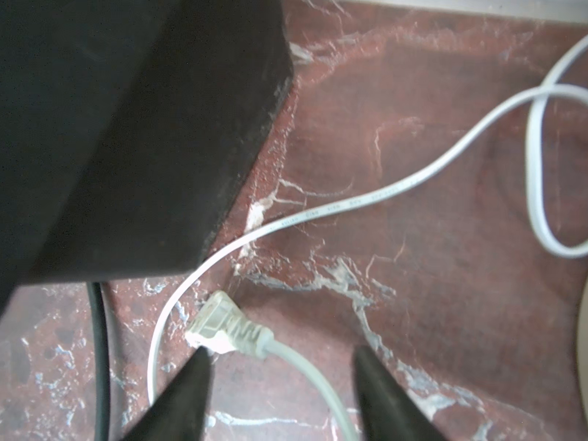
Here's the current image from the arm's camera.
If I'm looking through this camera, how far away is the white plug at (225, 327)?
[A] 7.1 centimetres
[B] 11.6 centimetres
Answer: [B] 11.6 centimetres
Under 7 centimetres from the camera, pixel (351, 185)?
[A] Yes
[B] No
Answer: [B] No
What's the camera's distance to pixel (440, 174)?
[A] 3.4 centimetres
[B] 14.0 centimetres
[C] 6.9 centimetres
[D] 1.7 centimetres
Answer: [B] 14.0 centimetres
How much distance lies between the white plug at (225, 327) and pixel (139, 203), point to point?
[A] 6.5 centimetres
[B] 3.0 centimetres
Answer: [A] 6.5 centimetres
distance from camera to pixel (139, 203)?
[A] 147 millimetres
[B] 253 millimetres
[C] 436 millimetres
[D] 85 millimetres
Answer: [D] 85 millimetres
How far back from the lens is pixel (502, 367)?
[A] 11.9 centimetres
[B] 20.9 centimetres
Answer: [A] 11.9 centimetres
